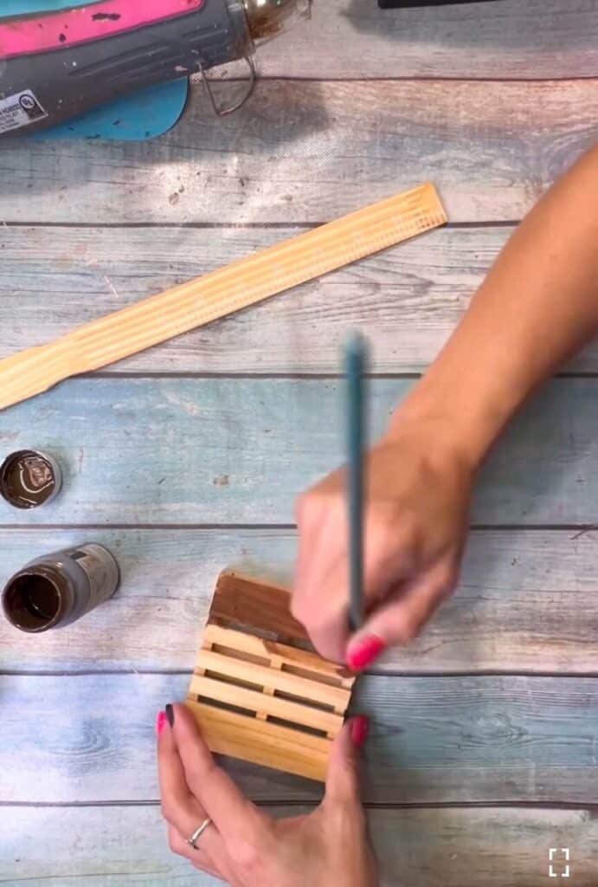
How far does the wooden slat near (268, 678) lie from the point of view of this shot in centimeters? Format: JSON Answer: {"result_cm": 67.8}
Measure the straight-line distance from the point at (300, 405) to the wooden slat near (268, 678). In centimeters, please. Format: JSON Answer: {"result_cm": 15.8}
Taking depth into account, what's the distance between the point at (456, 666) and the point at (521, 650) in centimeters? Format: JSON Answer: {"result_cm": 3.9}
